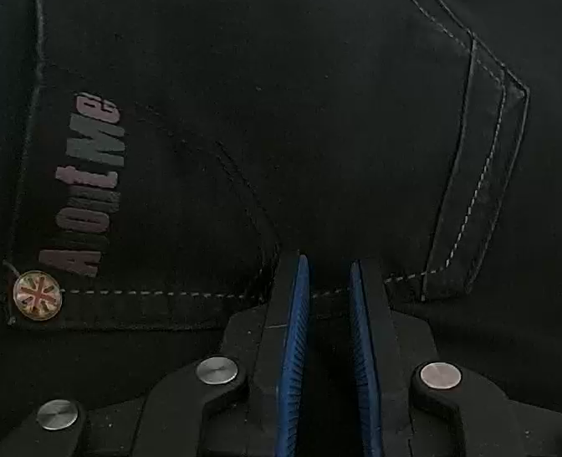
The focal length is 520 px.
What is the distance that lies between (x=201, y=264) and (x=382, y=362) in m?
0.051

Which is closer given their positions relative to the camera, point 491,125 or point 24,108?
point 24,108

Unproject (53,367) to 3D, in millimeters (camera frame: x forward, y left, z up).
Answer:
(106, 51, -32)

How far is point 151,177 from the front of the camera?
0.380ft

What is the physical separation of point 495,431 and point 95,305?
83 millimetres

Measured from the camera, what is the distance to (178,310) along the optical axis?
0.115 metres

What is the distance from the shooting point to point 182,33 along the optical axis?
12.2cm

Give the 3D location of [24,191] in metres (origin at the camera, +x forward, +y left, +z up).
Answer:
(0.104, 0.056, 0.006)

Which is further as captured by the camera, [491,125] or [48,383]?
[491,125]

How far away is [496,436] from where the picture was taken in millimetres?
64

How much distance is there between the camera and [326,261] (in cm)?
12.8

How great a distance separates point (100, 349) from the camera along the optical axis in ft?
0.358

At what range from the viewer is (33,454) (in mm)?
63

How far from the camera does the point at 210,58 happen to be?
0.124 metres

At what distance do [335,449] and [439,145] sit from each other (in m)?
0.086

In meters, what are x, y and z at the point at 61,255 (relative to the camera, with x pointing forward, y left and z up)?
(0.106, 0.048, -0.007)

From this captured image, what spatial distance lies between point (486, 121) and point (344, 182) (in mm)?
51

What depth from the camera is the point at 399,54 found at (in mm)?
141

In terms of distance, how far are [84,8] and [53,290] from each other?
6.6cm

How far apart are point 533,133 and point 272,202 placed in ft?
0.289
